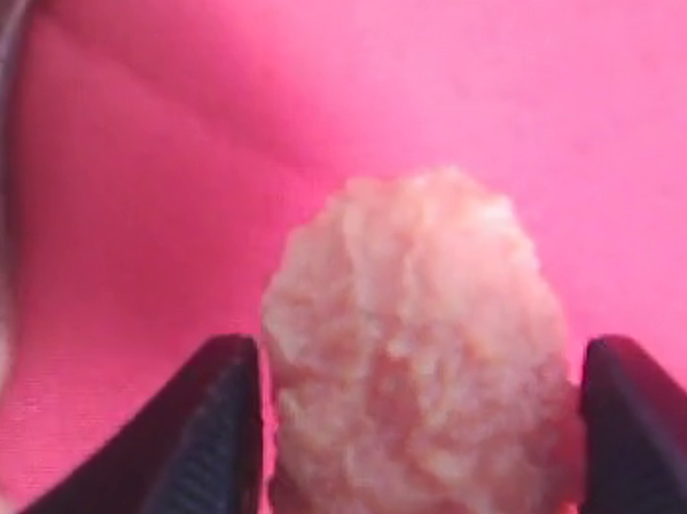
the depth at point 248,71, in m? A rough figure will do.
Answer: Approximately 0.14 m
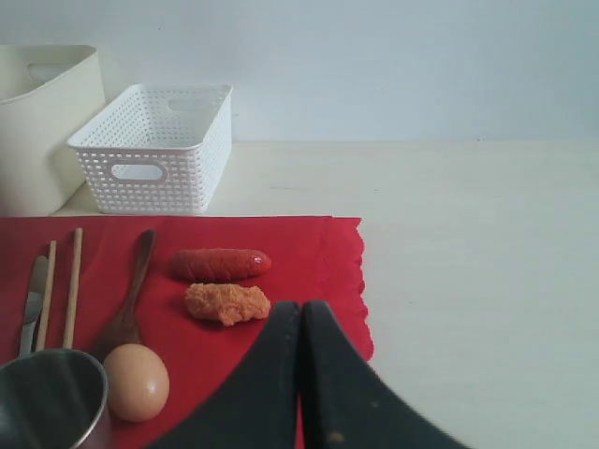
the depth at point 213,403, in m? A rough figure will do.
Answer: Approximately 0.07 m
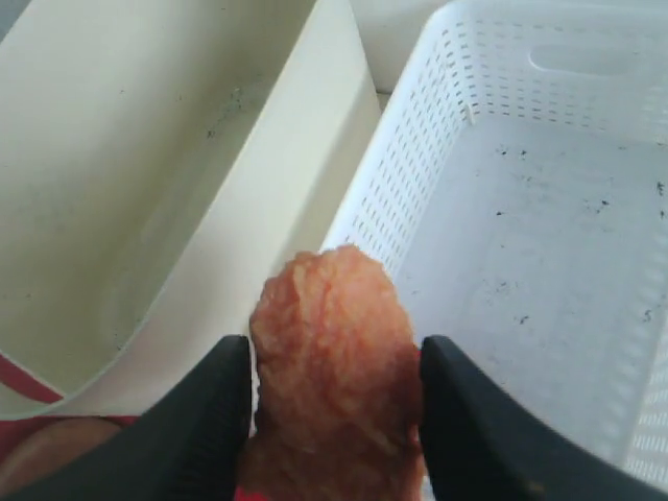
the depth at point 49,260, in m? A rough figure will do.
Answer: Approximately 0.32 m
